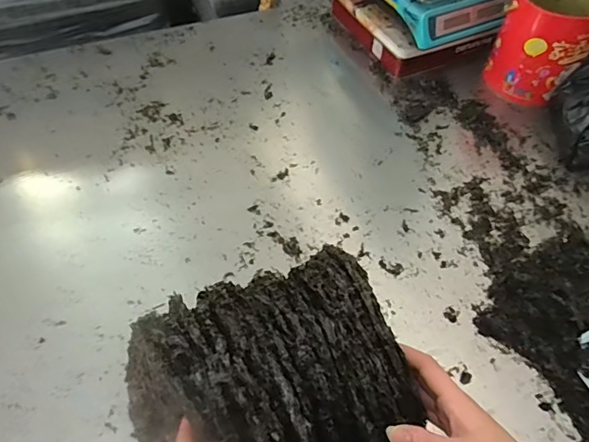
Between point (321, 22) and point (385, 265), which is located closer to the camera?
point (385, 265)

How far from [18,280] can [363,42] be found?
2.445ft

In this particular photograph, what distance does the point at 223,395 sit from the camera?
350 millimetres

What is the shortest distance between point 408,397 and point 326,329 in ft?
0.29

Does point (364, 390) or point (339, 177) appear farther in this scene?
point (339, 177)

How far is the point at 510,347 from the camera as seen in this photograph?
0.58m

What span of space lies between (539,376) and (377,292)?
0.721ft

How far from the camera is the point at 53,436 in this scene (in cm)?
53.1

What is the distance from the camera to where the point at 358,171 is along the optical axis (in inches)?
29.98

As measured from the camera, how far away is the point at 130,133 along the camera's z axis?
802 millimetres

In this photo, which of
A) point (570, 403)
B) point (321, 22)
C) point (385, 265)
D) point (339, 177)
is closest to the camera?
point (570, 403)

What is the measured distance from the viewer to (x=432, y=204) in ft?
2.37

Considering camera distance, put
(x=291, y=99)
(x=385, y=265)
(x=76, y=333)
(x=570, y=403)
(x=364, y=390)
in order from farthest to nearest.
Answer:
1. (x=291, y=99)
2. (x=385, y=265)
3. (x=76, y=333)
4. (x=570, y=403)
5. (x=364, y=390)

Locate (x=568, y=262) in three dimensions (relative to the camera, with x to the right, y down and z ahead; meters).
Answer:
(0.391, 0.058, 0.650)

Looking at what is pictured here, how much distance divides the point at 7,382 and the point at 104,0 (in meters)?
1.17

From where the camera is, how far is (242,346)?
356 millimetres

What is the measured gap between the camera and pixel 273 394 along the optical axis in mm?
350

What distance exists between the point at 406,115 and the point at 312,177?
0.23 m

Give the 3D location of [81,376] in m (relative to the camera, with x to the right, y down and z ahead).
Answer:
(-0.248, 0.181, 0.568)

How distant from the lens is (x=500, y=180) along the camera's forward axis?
29.61 inches

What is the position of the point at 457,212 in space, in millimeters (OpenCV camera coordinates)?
(253, -14, 714)

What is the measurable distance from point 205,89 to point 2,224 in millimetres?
401

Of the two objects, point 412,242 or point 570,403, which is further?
point 412,242
